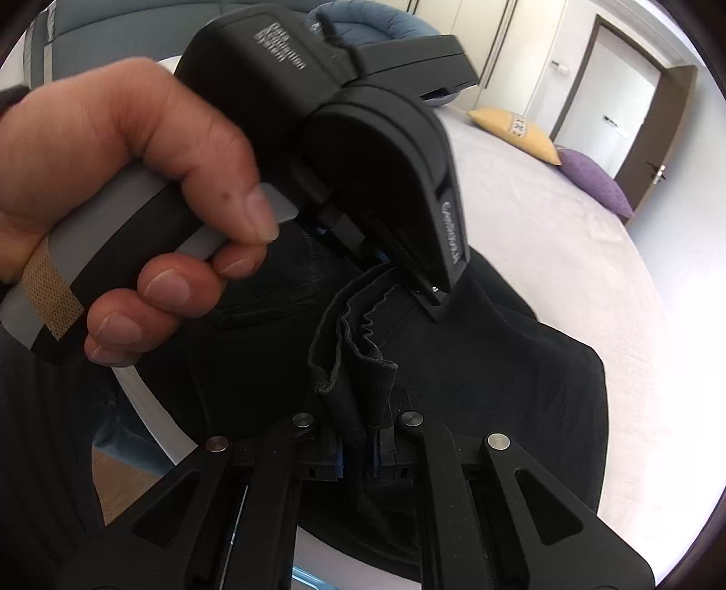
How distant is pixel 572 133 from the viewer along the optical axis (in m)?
0.848

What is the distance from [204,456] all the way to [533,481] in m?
0.084

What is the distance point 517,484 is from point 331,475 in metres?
0.048

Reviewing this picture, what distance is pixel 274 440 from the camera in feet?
0.216

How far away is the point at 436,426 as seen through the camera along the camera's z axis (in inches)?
2.87

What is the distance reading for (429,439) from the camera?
0.068 metres

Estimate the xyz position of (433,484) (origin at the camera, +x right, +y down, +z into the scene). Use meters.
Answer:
(0.016, 0.042, 0.053)

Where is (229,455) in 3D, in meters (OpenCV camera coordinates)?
(-0.034, 0.040, 0.059)

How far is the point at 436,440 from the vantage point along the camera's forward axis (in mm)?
67

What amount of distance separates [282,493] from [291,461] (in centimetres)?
1.1

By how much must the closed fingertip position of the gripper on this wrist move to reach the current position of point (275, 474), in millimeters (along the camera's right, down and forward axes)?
(-21, 3, -76)

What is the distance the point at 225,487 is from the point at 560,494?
82mm

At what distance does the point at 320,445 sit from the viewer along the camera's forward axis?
7.0cm

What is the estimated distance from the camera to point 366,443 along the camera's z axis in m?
0.076

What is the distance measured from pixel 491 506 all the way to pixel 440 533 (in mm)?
22

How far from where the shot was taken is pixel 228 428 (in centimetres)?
11.1

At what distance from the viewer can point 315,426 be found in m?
0.074

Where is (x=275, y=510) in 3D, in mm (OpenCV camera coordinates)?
(-17, 42, 43)

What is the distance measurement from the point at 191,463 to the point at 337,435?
4.2cm
